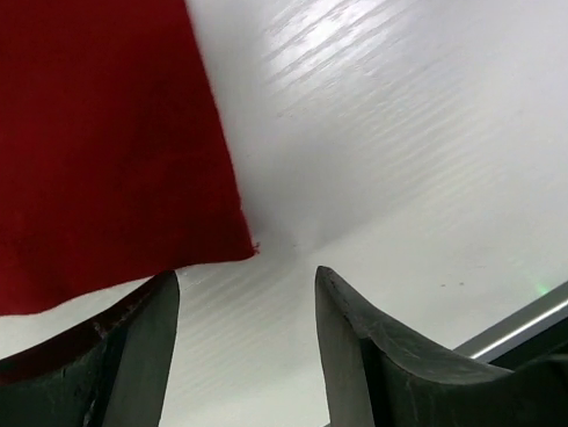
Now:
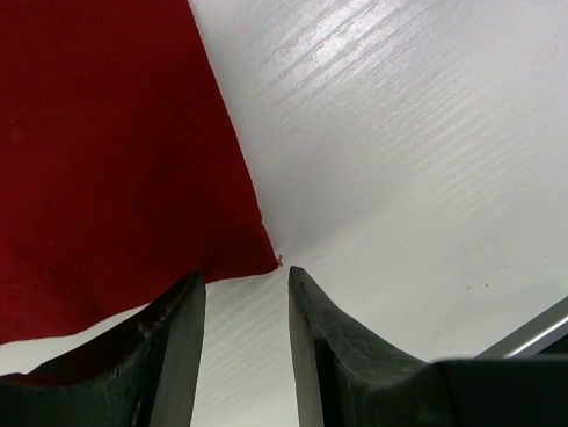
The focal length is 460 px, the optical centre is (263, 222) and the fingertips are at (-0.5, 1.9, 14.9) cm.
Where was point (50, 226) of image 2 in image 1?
[17, 199]
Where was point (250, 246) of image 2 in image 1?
[227, 232]
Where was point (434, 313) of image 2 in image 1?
[408, 309]
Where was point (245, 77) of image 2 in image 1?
[231, 55]
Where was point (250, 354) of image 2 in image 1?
[223, 341]
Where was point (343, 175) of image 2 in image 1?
[327, 165]
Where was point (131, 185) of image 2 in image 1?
[106, 161]
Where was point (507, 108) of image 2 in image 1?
[494, 107]
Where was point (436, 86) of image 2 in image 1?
[427, 79]
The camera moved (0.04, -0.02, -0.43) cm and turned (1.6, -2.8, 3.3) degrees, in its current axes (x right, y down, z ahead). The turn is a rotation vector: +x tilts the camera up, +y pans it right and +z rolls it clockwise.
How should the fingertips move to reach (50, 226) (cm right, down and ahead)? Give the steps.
In image 1: (17, 199)
Lens distortion: small
With the camera's turn undone = (17, 199) rotated by (-1.6, 2.8, -3.3) degrees = (45, 225)
Shift in x = 45 - 50 = -5 px, too small to triangulate
Depth by eye ≈ 14.0 cm
Right of the camera = (x - centre x) * depth / focal length = (50 - 263) * 14.0 / 460 = -6.5 cm
Down from the camera = (y - centre y) * depth / focal length = (226 - 222) * 14.0 / 460 = 0.1 cm
From the fingertips = (right, down, depth) - fingertips = (-6.5, 0.1, 14.0) - (-0.5, 1.9, 14.9) = (-6.0, -1.8, -0.9) cm
Is that point where the fingertips would close? no
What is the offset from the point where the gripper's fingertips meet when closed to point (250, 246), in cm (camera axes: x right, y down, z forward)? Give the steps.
In image 1: (227, 232)
Lens distortion: small
With the camera's turn undone = (227, 232) rotated by (-1.6, 2.8, -3.3) degrees = (251, 246)
Shift in x = 251 - 250 = 1 px, too small to triangulate
Depth by eye ≈ 15.6 cm
Right of the camera = (x - centre x) * depth / focal length = (250 - 263) * 15.6 / 460 = -0.4 cm
Down from the camera = (y - centre y) * depth / focal length = (246 - 222) * 15.6 / 460 = 0.8 cm
From the fingertips = (right, down, depth) - fingertips = (-0.4, 0.8, 15.6) - (-0.5, 1.9, 14.9) = (0.1, -1.1, 0.7) cm
Is that point where the fingertips would close? maybe
